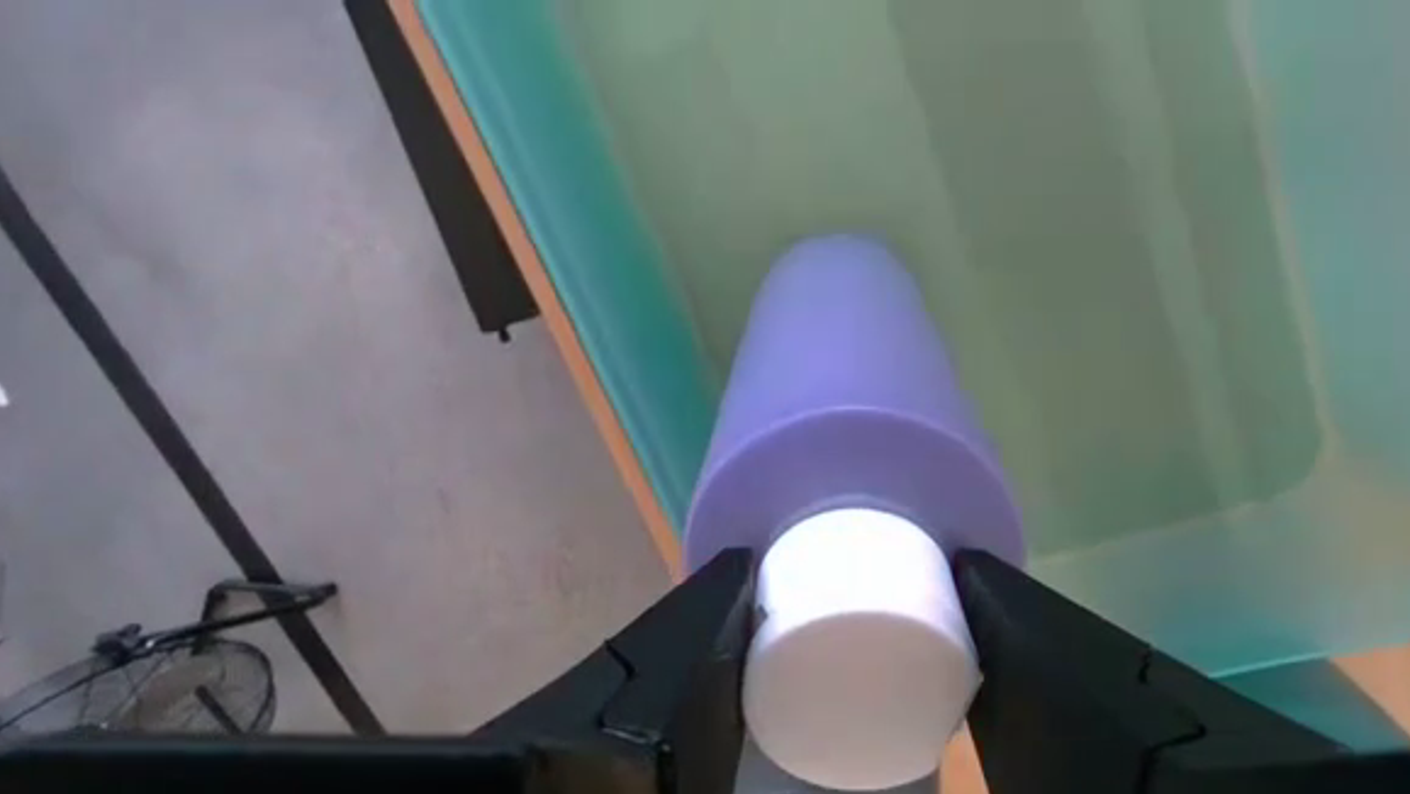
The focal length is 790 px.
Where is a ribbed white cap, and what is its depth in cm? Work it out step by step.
Pixel: (863, 673)
Endpoints: (845, 787), (885, 512)
Size in pixels = √((885 - 845)² + (787 - 512)²) = 278 px
True size ≈ 3.3 cm
Distance = focal length × true size / size in pixels = 790 × 3.3 / 278 = 9.4 cm
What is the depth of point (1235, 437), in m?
0.238
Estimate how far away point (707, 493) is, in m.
0.109
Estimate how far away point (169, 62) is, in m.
1.123
